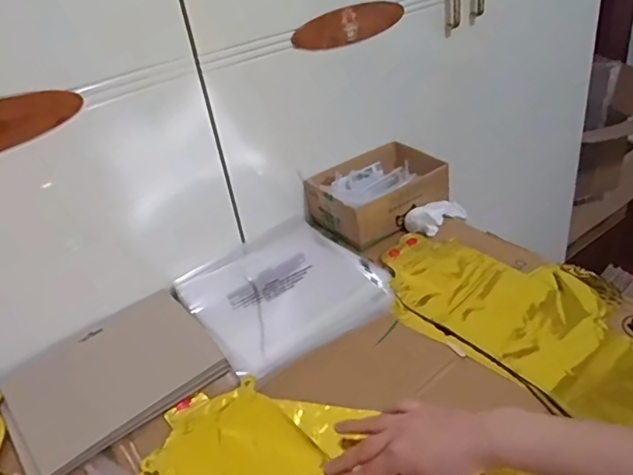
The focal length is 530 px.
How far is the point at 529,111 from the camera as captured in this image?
1.309m

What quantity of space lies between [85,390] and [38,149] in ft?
0.884

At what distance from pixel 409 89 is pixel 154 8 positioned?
885 mm

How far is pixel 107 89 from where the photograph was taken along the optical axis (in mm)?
643

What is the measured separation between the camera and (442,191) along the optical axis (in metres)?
0.773

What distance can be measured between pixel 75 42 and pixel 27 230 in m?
0.226

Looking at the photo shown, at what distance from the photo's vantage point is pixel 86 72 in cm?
65.2

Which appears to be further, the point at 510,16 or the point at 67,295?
the point at 510,16

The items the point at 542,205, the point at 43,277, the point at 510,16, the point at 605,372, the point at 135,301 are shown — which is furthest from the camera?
the point at 542,205

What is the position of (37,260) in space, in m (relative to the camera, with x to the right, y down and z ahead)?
(-0.310, 0.023, 0.641)

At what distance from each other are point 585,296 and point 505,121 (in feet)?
2.851

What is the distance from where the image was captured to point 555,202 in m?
1.421

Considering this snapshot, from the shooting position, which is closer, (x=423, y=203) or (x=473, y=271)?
(x=473, y=271)

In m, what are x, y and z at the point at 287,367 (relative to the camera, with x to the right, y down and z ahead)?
(-0.029, 0.147, 0.630)

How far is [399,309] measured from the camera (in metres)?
0.633

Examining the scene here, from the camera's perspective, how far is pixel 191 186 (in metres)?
0.721

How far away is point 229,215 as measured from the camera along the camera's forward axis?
0.750 meters

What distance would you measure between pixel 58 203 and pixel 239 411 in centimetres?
32.1

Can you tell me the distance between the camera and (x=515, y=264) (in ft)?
2.202

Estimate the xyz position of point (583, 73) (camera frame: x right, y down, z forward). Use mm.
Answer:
(648, -396, 1188)

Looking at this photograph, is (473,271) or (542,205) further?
(542,205)

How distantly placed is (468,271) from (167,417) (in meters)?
0.379

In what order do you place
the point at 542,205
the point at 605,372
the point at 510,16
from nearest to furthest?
1. the point at 605,372
2. the point at 510,16
3. the point at 542,205
